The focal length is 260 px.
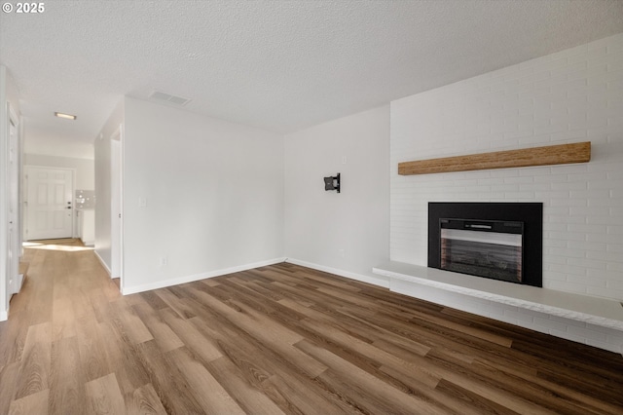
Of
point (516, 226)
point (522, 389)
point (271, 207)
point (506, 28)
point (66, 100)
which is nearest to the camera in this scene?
point (522, 389)

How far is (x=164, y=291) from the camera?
3.47 m

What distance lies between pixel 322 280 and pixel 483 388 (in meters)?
2.51

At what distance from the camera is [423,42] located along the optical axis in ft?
7.35

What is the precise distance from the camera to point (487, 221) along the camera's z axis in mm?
2801

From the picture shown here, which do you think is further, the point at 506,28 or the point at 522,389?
the point at 506,28

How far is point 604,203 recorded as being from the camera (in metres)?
2.21

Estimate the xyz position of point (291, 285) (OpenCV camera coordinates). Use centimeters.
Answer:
(-28, 111, 373)

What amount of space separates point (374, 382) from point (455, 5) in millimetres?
2635

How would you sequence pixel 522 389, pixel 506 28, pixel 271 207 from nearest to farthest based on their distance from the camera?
pixel 522 389
pixel 506 28
pixel 271 207

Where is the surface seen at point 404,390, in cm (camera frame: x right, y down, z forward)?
(59, 116, 167)

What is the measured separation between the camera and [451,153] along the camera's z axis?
305 centimetres

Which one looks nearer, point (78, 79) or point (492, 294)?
point (492, 294)

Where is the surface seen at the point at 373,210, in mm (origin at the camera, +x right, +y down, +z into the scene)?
(911, 50, 3887)

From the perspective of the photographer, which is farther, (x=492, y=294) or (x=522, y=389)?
(x=492, y=294)

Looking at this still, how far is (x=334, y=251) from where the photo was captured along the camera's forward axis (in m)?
4.41

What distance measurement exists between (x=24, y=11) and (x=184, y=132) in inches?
80.6

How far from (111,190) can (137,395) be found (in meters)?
3.64

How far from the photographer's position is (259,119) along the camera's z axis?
4.30 m

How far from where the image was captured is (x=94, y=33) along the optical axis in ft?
6.90

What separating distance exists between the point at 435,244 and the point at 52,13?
4.01m

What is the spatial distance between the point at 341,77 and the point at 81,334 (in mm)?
3515

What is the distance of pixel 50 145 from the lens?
6320 mm
